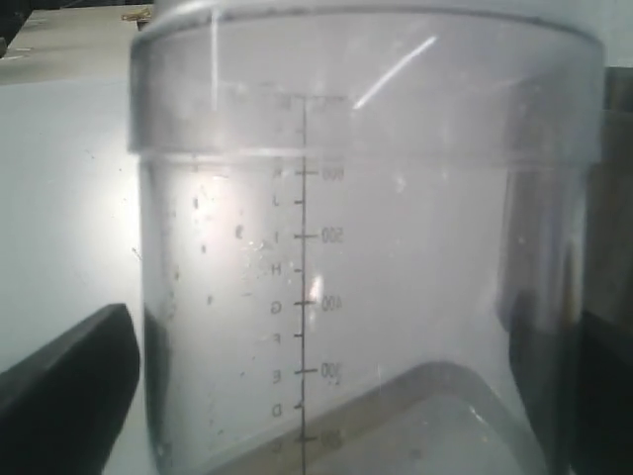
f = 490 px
How far is point <84, 428> away from point <59, 199>, in centimeters? Answer: Roughly 40.3 centimetres
What's the camera's distance to point <84, 428>, in centimeters? Answer: Roughly 9.2 centimetres
Say which is more distant from the camera: point <59, 199> or point <99, 446>. Answer: Point <59, 199>
the depth at point <96, 359>, in centimeters? Answer: Roughly 9.6 centimetres
Camera distance of point <90, 122>, in centimeters? Answer: Roughly 66.3 centimetres
How long would a straight line from point <560, 349> to point <72, 437> be, in centimeters? Answer: Roughly 9.3 centimetres
What's the camera's distance to point <72, 437>, in centimeters? Answer: Roughly 8.8 centimetres
